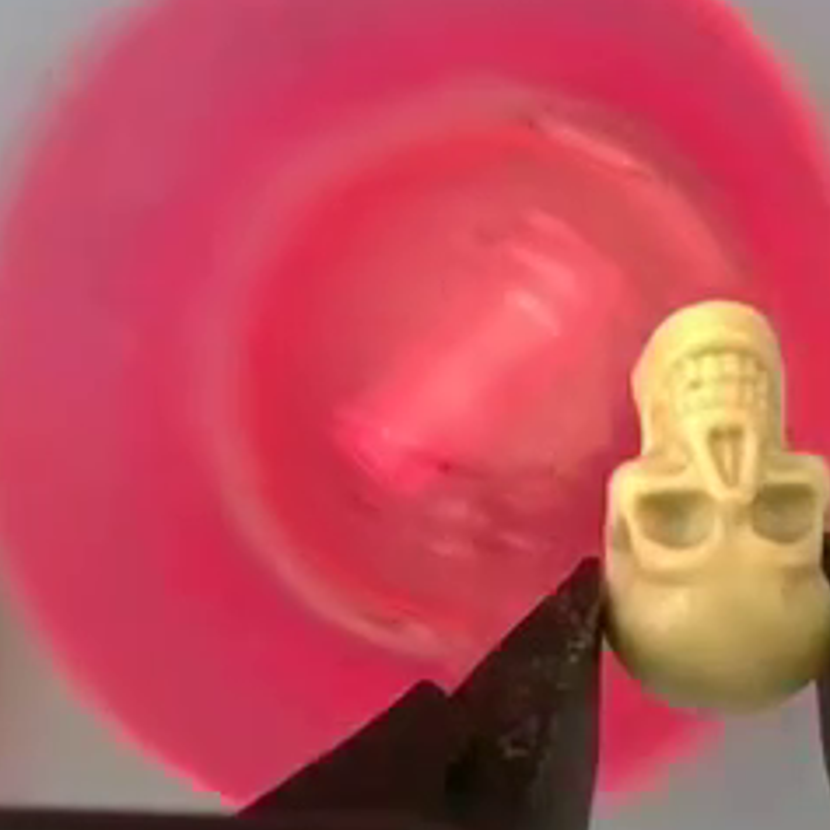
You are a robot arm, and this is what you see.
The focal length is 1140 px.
After turning the picture upside down, would the pink cup end up nearer the bottom edge than the cream skull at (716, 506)?
Answer:
yes
Would the cream skull have to shift left in the image to move horizontally toward the pink cup?
Answer:
yes
After a left-right flip of the image, is the pink cup to the right or left of the cream skull?
Answer:
right
Sliding a ruler held flat across the picture from its top edge downward, which of the cream skull or the pink cup does the ruler reach first?
Answer:
the pink cup
